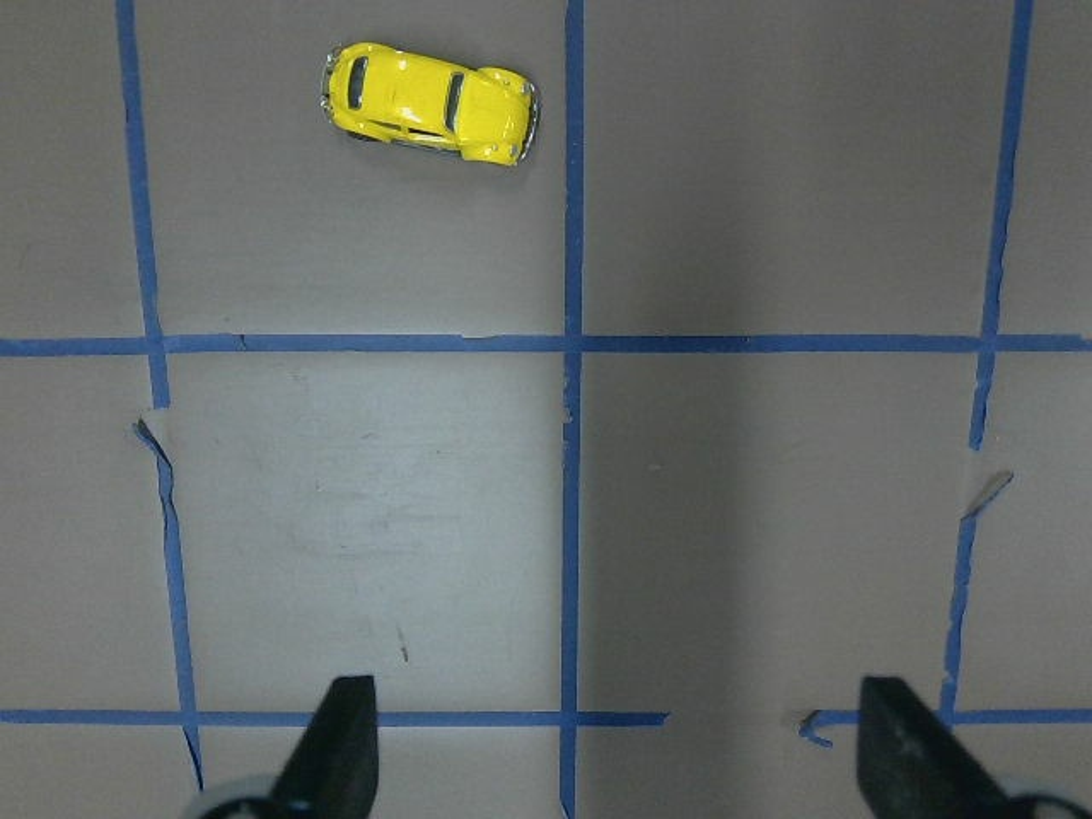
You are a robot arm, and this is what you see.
How long is the car at (x=384, y=94), as best you can tell? Report lengths in millimetres.
Answer: 115 mm
Grasp planning: width of the car at (x=384, y=94)? Report lengths in millimetres.
Answer: 46 mm
